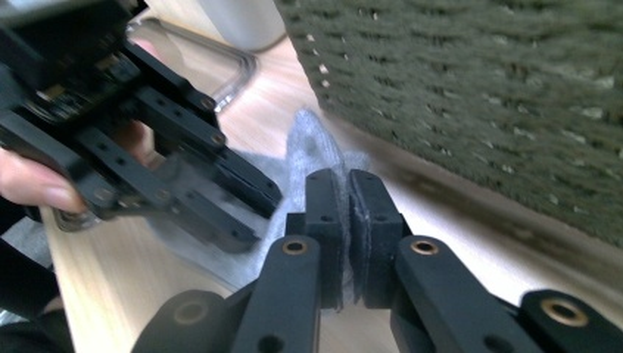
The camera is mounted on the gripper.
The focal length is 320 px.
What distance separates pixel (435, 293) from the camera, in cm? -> Roughly 5.7 cm.
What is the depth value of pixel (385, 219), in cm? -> That's 7.9 cm.
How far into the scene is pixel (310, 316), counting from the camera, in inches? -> Around 2.0 in.
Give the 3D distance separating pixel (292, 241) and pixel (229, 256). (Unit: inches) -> The distance is about 4.3 in.
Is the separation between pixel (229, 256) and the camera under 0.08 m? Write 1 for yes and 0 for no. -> 0
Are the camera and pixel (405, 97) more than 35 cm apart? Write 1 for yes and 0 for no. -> 0
